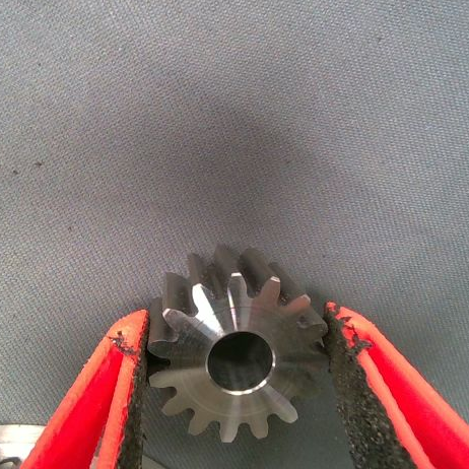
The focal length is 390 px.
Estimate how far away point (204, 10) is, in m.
0.100
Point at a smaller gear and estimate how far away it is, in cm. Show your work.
Position in the image: (229, 360)
Opposite edges: (148, 343), (320, 343)
Size in the image = 320 − 148 = 172 px
Real size ≈ 3.9 cm
Depth = focal length × real size / size in the image = 390 × 3.9 / 172 = 8.8 cm
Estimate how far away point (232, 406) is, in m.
0.087
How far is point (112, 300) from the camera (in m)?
0.111
